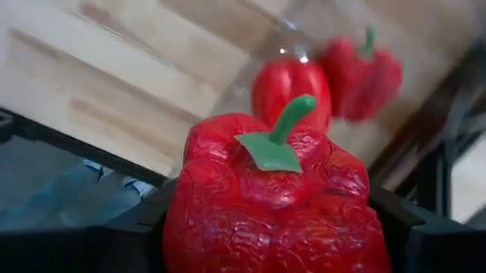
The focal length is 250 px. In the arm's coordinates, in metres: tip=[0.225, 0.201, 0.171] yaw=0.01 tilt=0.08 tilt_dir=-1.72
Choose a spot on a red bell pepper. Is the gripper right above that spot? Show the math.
Red bell pepper: at (277, 205)
Where the gripper would land: (260, 98)
Gap right in the picture ~ -0.002 m
Gap up in the picture ~ 0.019 m (measured parallel to the ground, though from here the point appears below the landing spot)
Picture right, in the arm's axes = (cos(yaw), sin(yaw)) = (cos(0.01), sin(0.01)) = (1.000, 0.010)
Picture up, in the arm's axes = (-sin(yaw), cos(yaw)) = (-0.010, 1.000)
Move = gap right * picture right + gap up * picture up = -0.002 * (1.000, 0.010) + 0.019 * (-0.010, 1.000) = (-0.002, 0.019) m
Goal = tip + move = (0.225, 0.201) + (-0.002, 0.019) = (0.223, 0.220) m
Length of the move = sqrt((-0.002)**2 + 0.019**2) = 0.019 m
Lined up (within 0.02 m)? 0.019 < 0.02, so yes
